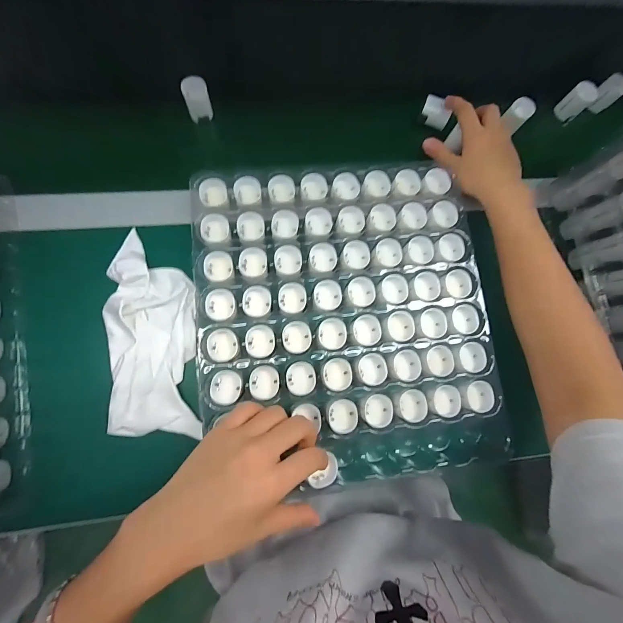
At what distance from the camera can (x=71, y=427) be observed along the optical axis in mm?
334

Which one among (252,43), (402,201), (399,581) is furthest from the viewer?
(252,43)

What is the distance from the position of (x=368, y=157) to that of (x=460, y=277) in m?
0.402

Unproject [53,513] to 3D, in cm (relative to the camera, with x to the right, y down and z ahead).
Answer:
(-25.7, 20.0, 30.5)

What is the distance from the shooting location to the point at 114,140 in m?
0.504

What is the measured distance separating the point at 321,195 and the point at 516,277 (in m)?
0.223

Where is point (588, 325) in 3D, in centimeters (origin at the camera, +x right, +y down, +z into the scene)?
(24.7, 1.3, 27.3)

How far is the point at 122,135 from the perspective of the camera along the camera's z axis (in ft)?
1.687

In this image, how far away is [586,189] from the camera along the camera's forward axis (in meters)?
0.348

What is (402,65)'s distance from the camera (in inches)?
21.72

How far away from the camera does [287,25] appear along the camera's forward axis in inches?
22.01

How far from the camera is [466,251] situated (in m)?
0.337

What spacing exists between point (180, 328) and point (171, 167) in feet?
1.338

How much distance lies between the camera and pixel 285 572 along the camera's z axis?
28.2 cm

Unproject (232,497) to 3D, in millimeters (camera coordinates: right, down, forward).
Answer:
(-51, 121, 200)

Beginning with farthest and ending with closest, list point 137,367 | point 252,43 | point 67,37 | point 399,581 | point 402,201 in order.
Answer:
point 252,43 > point 67,37 > point 402,201 > point 137,367 > point 399,581

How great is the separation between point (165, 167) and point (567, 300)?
25.23 inches

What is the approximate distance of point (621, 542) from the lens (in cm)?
18.2

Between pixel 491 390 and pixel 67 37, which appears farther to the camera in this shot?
pixel 67 37

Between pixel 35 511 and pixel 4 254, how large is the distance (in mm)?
258

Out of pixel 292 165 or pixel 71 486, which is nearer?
pixel 71 486

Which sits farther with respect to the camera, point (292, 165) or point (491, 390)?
point (292, 165)

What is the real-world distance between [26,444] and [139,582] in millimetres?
199
